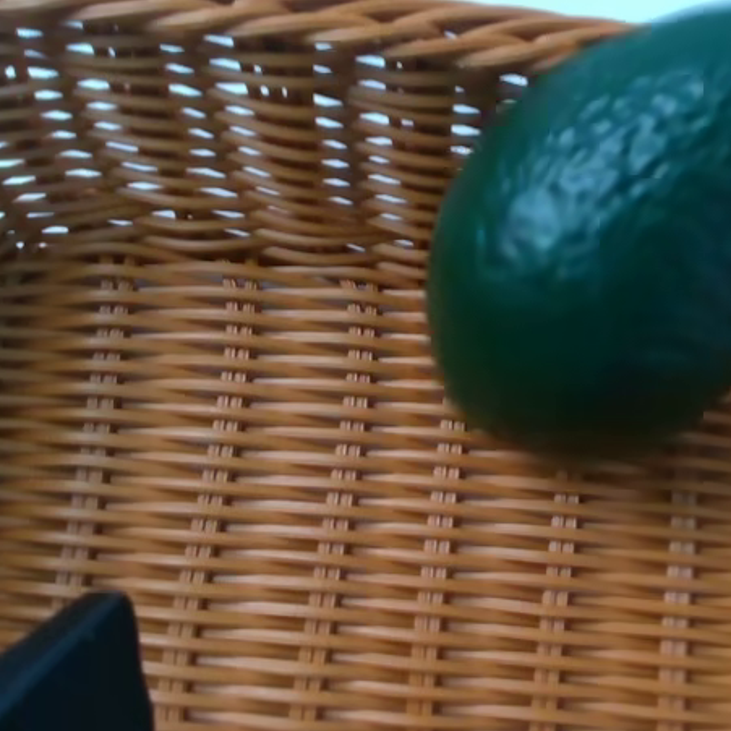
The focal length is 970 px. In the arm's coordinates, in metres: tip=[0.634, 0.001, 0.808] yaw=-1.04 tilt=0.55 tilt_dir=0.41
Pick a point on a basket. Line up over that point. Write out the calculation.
Basket: pixel (221, 440)
Spot straight below the gripper: (483, 575)
Error right in the picture ≈ -0.058 m
Error up in the picture ≈ 0.030 m
Picture right, in the arm's axes = (cos(yaw), sin(yaw)) = (cos(-1.04), sin(-1.04)) = (0.506, -0.862)
Picture up, in the arm's axes = (-sin(yaw), cos(yaw)) = (0.862, 0.506)
Move = error right * picture right + error up * picture up = -0.058 * (0.506, -0.862) + 0.030 * (0.862, 0.506) = (-0.003, 0.065) m
Goal = tip + move = (0.634, 0.001) + (-0.003, 0.065) = (0.631, 0.066) m
Length of the move = sqrt((-0.003)^2 + 0.065^2) = 0.065 m
Lined up to begin with (within 0.02 m)? 0.065 >= 0.02, so no
